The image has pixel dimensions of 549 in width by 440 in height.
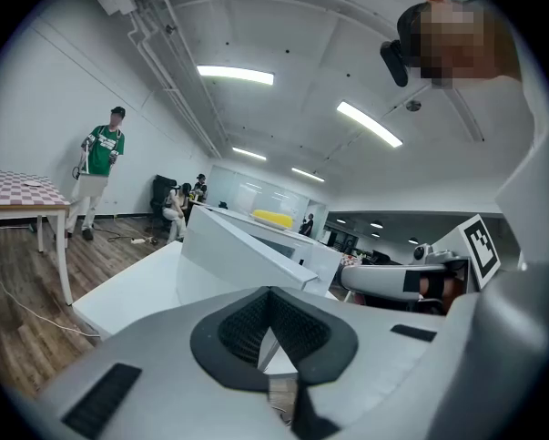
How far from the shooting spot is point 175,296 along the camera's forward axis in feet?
0.975

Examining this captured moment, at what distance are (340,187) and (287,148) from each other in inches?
105.70

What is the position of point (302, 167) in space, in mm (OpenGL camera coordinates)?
(1166, 2171, -5438)

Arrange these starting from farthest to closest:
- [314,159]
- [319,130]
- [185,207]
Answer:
[314,159]
[319,130]
[185,207]

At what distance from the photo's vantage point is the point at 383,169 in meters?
3.311

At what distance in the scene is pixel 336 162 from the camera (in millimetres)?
4752

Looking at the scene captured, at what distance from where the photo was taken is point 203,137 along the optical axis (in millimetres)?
3718

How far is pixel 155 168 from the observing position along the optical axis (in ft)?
8.666

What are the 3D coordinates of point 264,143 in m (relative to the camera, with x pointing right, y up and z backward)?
(-0.365, 2.962, -4.939)

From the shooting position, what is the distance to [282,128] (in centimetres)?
394.0

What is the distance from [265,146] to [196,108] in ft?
9.247

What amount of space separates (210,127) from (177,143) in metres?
1.479

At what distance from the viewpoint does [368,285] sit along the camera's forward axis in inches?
4.27

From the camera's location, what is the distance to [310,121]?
10.598ft

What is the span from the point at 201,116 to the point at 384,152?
17.594 ft

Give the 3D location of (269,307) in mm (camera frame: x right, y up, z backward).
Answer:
(-3, -68, -97)

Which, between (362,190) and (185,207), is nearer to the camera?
(185,207)

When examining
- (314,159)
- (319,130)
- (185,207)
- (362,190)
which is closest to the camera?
(185,207)

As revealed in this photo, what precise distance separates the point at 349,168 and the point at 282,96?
140.90 inches

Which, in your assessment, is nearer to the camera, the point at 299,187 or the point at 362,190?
the point at 362,190

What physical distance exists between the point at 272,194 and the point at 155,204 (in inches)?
158.69

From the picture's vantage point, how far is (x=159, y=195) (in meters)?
2.780

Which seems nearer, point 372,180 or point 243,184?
point 372,180
